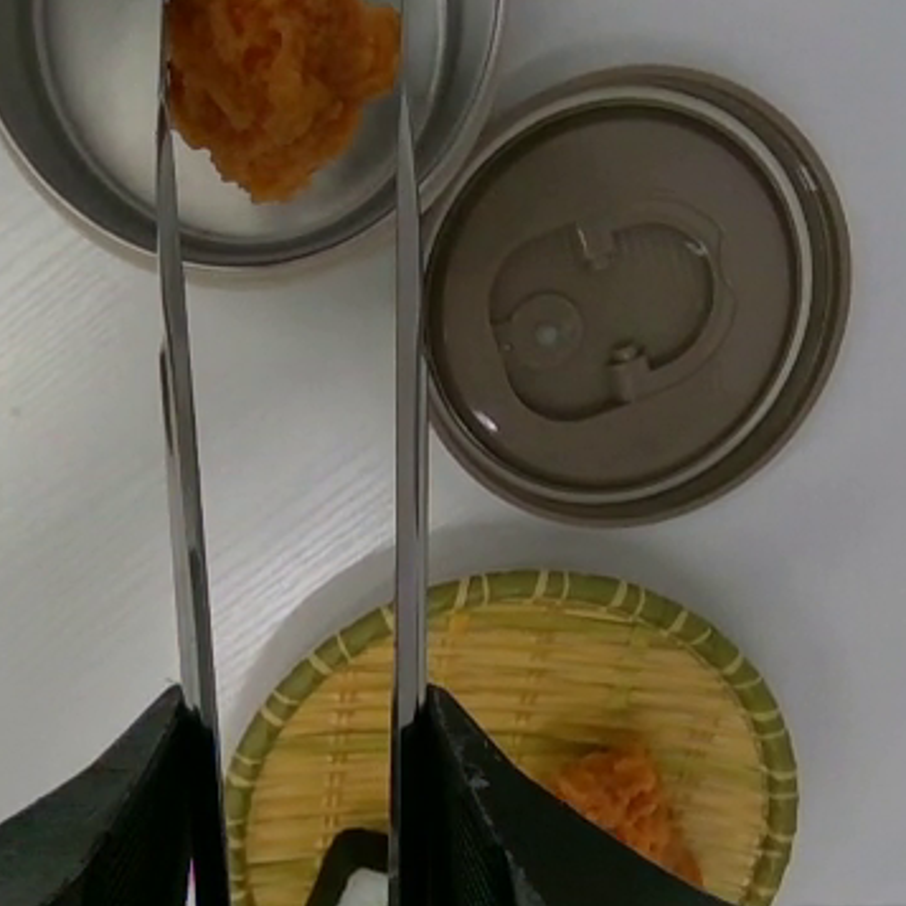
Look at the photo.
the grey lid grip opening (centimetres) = 10.9
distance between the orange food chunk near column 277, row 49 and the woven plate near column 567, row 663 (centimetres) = 18.1
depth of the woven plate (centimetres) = 29.3
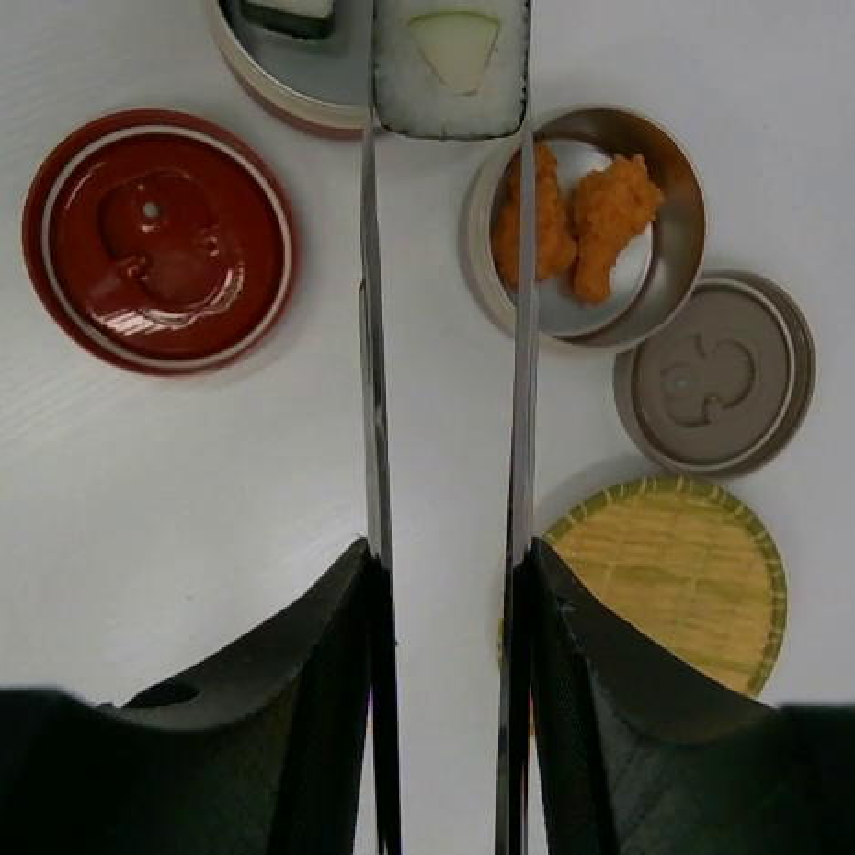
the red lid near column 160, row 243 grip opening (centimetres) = 11.5
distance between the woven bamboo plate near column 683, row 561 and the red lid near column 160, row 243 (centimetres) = 32.4
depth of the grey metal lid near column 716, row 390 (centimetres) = 40.9
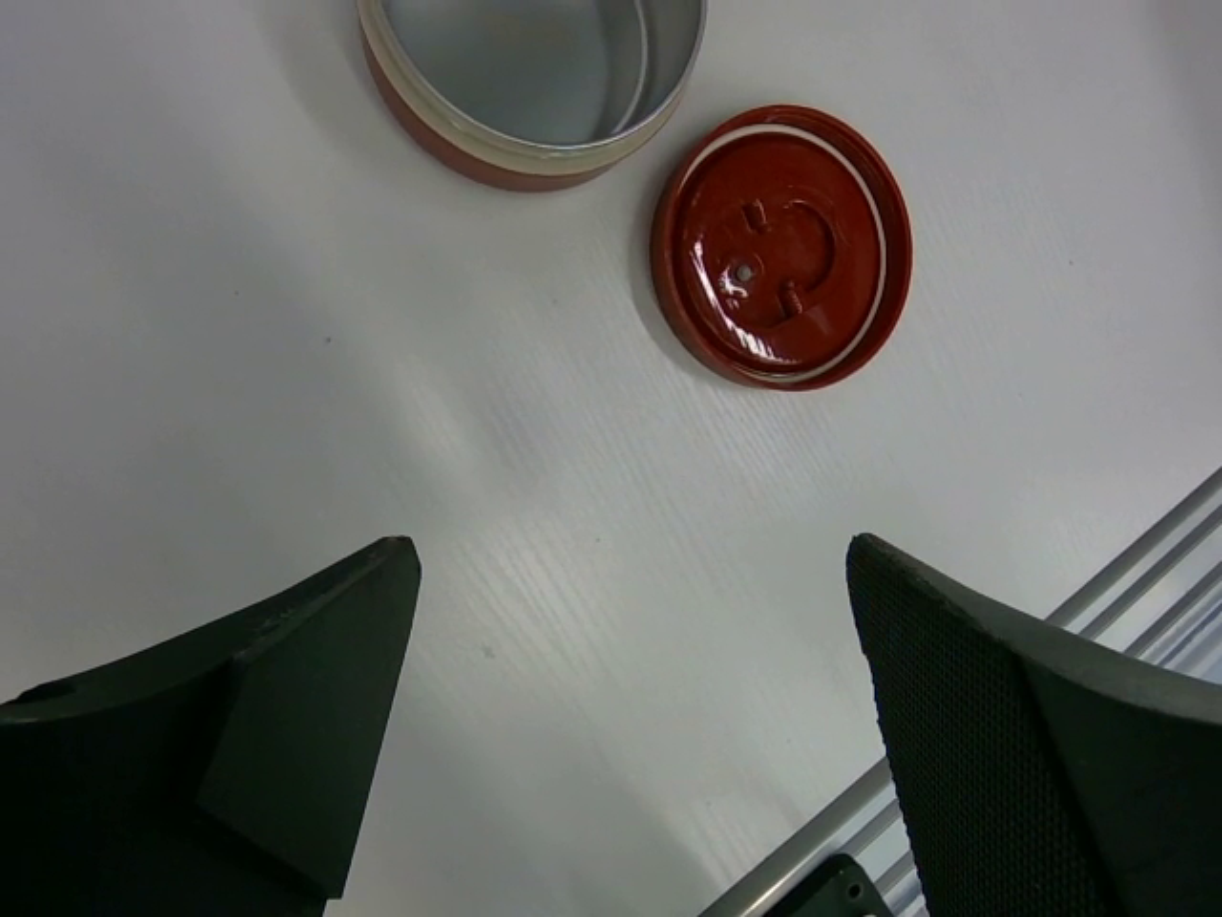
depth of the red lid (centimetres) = 31.9
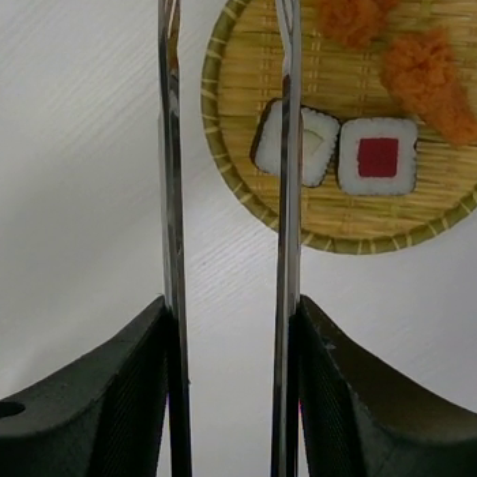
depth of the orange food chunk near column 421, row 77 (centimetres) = 26.3
